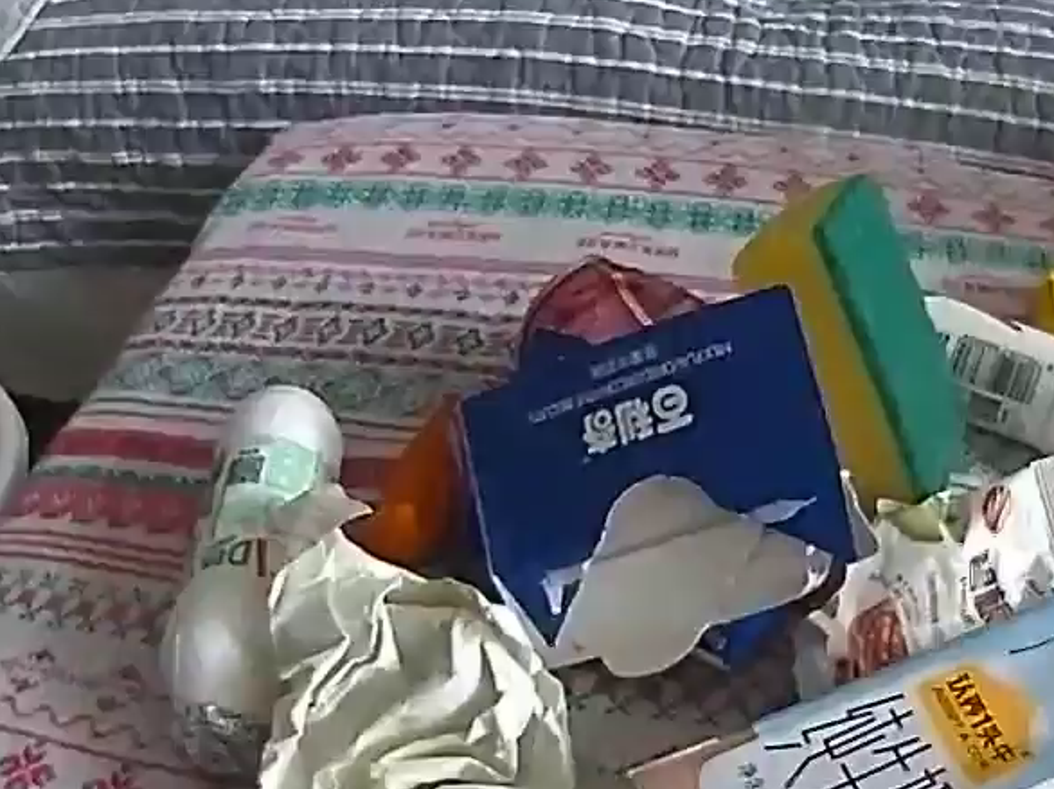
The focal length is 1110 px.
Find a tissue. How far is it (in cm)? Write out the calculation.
Position in the image: (418, 709)
Endpoints: (272, 720), (568, 741)
Apparent size = sqrt((568 - 272)**2 + (741 - 720)**2) = 297 px
Real size ~ 6.5 cm
Distance from the camera = focal length * real size / apparent size = 1110 * 6.5 / 297 = 24.3 cm
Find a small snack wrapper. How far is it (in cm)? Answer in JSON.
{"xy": [957, 561], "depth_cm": 28.7}
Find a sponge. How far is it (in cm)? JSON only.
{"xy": [828, 245], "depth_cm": 26.7}
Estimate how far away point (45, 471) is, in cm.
33.1
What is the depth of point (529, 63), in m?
0.490
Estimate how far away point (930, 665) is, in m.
0.233
